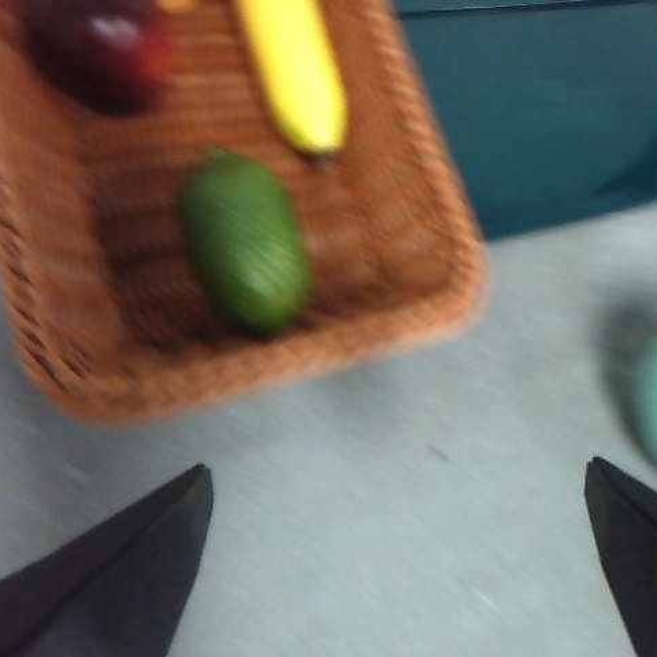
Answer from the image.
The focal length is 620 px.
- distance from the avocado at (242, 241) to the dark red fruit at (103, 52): 10.2 centimetres.
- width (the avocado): 5.0 centimetres.
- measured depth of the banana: 30.8 centimetres.
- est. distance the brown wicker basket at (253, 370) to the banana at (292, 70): 15.6 centimetres.
